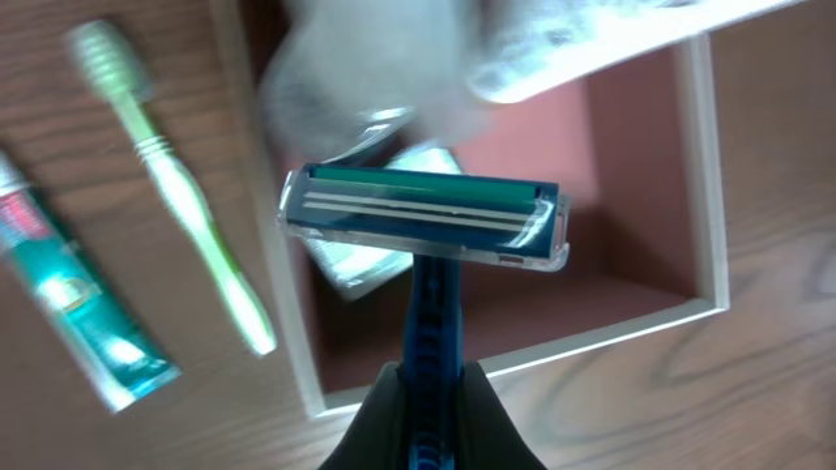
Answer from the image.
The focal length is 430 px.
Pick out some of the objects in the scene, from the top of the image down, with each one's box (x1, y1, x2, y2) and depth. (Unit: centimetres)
- white open box: [216, 3, 729, 416]; 23.4 cm
- green toothbrush: [69, 21, 276, 355]; 20.6 cm
- teal toothpaste tube: [0, 151, 180, 413]; 22.7 cm

